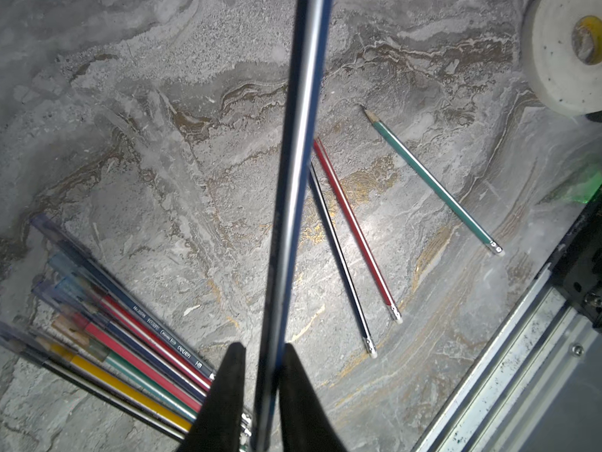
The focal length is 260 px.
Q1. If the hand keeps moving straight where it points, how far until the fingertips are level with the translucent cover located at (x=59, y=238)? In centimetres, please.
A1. Approximately 10.6 centimetres

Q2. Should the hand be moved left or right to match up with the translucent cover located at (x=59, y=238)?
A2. Left

